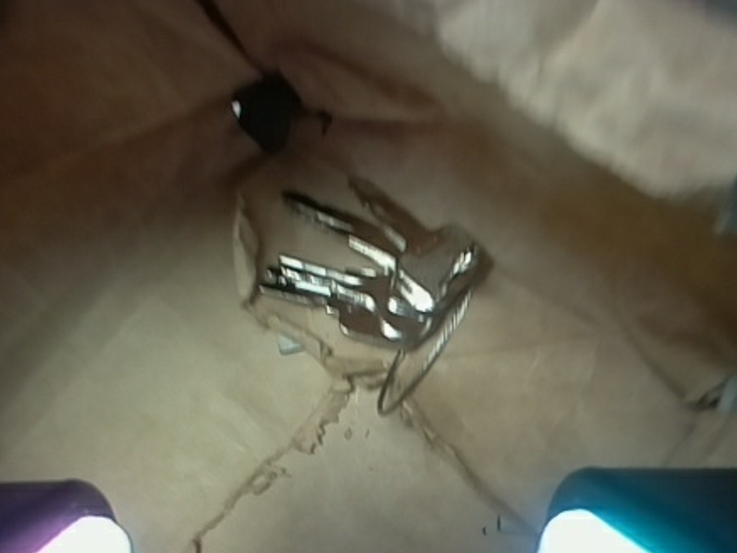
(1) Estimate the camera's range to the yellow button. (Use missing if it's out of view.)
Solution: missing
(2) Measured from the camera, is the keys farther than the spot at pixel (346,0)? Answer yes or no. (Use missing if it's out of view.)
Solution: yes
